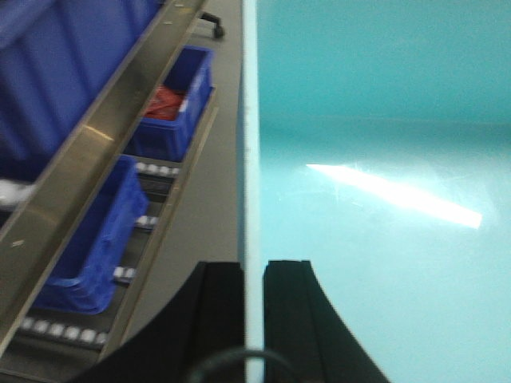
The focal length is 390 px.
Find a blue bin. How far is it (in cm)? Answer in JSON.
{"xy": [78, 286], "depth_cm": 85.6}
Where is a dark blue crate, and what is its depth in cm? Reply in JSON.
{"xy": [62, 47], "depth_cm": 43.5}
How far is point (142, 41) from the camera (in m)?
0.59
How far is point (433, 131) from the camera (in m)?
0.24
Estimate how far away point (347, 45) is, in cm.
23.4
